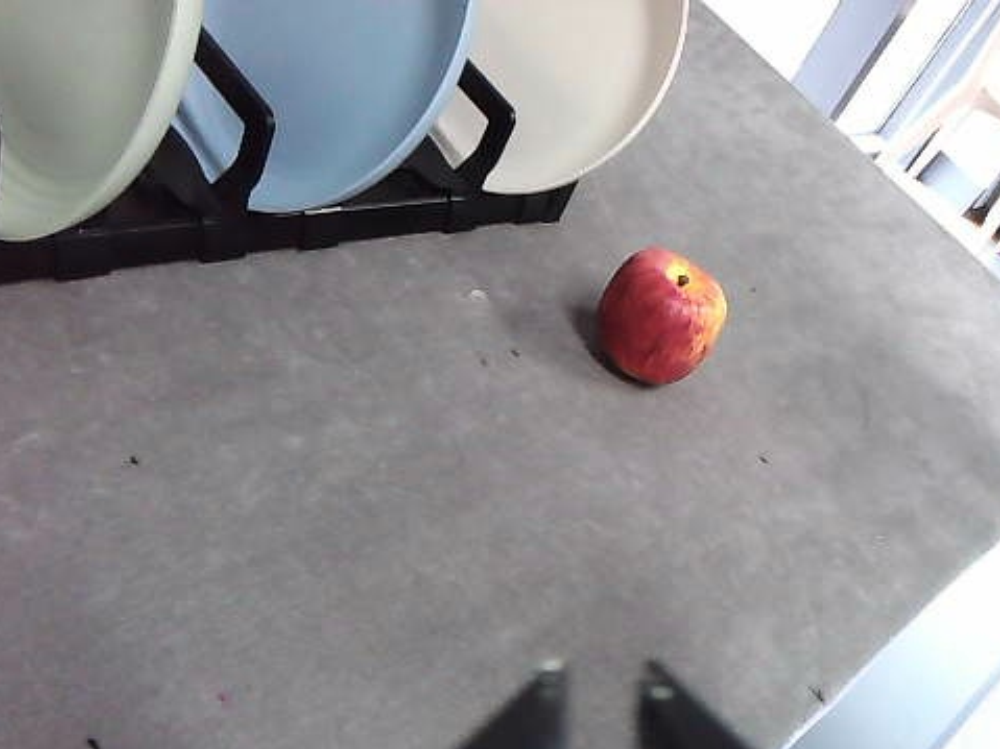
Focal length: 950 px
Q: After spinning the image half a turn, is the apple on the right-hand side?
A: no
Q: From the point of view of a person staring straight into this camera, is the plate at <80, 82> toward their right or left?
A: right
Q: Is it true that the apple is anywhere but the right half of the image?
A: no
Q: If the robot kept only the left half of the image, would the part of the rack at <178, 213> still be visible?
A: yes
